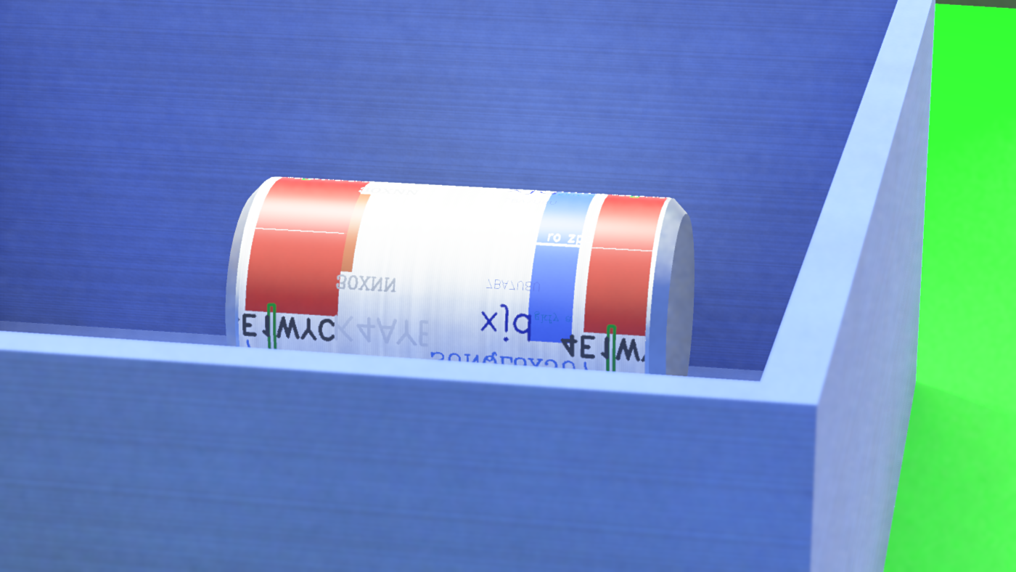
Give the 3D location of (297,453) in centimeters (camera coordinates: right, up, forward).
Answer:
(-3.2, -2.5, 40.1)

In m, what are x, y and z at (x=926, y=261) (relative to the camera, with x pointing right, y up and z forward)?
(0.148, 0.009, 0.928)

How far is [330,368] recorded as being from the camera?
398 millimetres

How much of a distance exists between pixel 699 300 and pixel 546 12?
0.320ft

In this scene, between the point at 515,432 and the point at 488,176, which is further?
the point at 488,176

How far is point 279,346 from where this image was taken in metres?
0.72

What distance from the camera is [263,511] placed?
405mm

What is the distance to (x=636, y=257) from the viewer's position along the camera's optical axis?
0.70 m

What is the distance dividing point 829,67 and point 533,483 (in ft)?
1.28

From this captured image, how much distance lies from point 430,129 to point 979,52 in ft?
1.95

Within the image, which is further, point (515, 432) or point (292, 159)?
point (292, 159)

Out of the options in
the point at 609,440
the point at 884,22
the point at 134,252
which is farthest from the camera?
the point at 134,252

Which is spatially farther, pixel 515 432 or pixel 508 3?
pixel 508 3

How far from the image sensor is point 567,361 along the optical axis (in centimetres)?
70.2

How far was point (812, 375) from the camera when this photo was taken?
1.300 ft

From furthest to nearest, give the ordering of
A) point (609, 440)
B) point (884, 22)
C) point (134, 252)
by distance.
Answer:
1. point (134, 252)
2. point (884, 22)
3. point (609, 440)

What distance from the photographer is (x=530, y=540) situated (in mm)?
397

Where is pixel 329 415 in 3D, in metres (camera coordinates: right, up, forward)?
(-0.027, -0.020, 0.398)

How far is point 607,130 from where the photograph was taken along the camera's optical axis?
78.2cm

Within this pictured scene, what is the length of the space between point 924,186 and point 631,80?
9.1 centimetres

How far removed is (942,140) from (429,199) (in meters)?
0.45

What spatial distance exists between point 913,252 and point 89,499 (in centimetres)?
35.0

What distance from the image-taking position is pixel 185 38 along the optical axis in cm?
80.0
